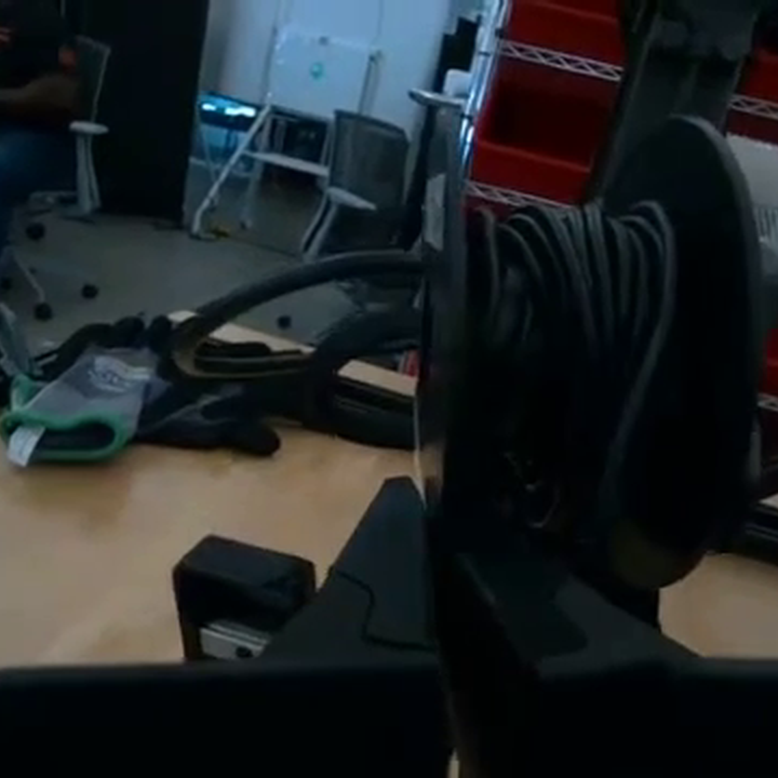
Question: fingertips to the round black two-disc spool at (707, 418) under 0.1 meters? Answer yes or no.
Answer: Yes

